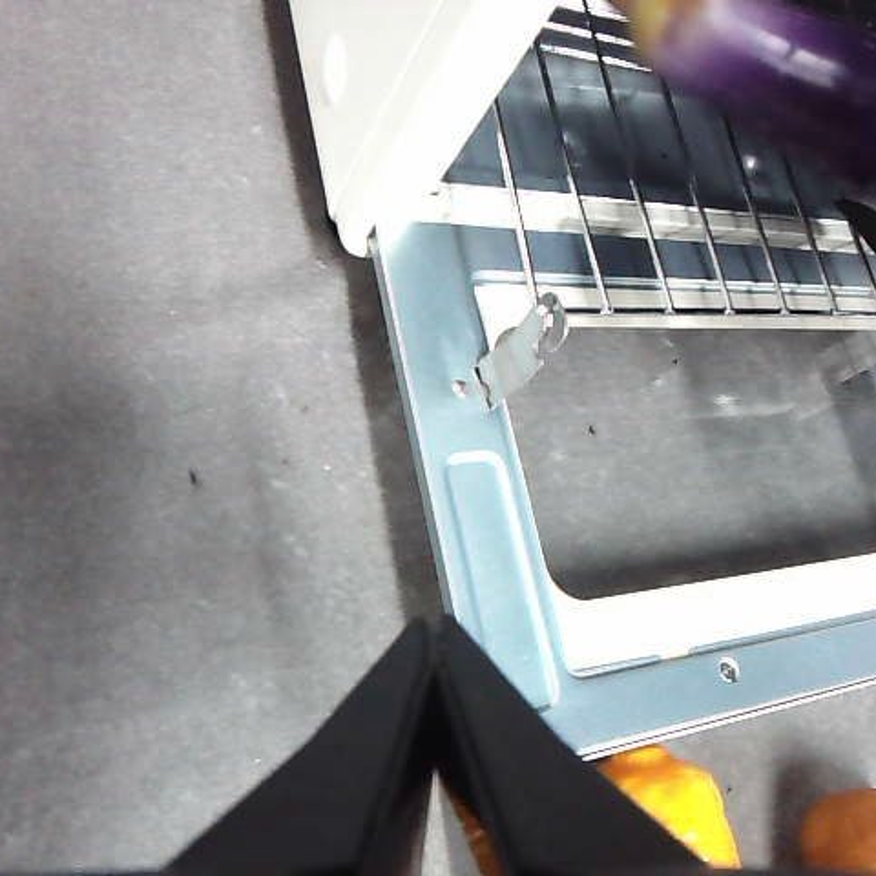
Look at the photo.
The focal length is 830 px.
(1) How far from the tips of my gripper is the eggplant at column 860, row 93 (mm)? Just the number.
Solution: 211
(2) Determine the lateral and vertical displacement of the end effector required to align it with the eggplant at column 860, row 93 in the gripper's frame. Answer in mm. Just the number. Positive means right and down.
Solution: (121, -80)
